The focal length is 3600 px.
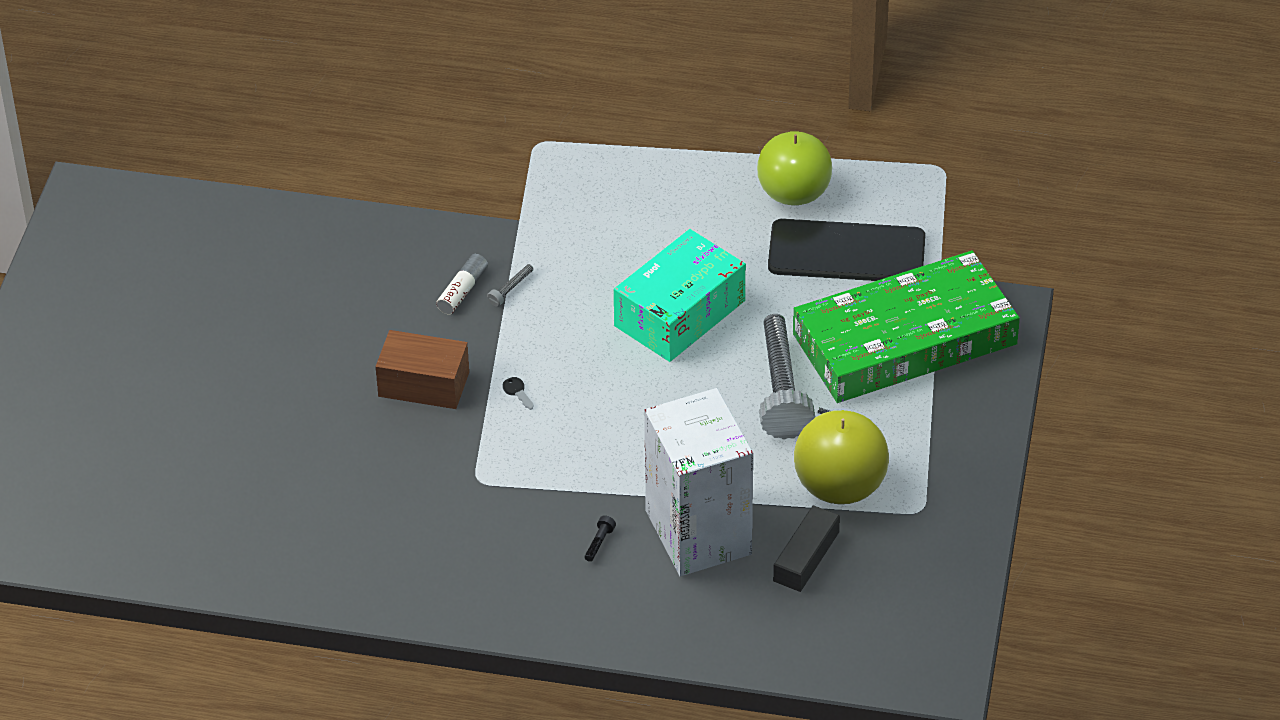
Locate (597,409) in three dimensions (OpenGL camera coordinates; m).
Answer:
(-0.037, -0.044, -3.169)

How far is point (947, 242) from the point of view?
182.63 inches

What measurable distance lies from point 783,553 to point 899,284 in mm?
323

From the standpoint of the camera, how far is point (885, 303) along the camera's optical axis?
320.4 centimetres

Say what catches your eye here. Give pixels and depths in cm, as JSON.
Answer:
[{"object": "box", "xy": [905, 326], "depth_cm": 318.5}]

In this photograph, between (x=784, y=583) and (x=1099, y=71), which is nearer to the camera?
(x=784, y=583)

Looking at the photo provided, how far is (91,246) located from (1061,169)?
177.1cm

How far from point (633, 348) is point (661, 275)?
0.230ft

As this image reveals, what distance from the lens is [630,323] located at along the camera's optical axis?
3.215 meters

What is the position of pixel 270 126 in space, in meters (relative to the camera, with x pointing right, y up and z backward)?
(-0.493, 0.312, -4.804)

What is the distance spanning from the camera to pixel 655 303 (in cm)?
318.8

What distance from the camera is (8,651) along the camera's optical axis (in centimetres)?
419.4

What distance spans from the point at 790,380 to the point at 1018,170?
1642 mm

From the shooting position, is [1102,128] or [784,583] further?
[1102,128]

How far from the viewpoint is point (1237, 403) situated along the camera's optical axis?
14.567 feet

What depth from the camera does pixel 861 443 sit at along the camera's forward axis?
9.984ft

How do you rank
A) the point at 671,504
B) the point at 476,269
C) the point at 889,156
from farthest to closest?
the point at 889,156 → the point at 476,269 → the point at 671,504

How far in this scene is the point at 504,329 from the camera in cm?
323.7
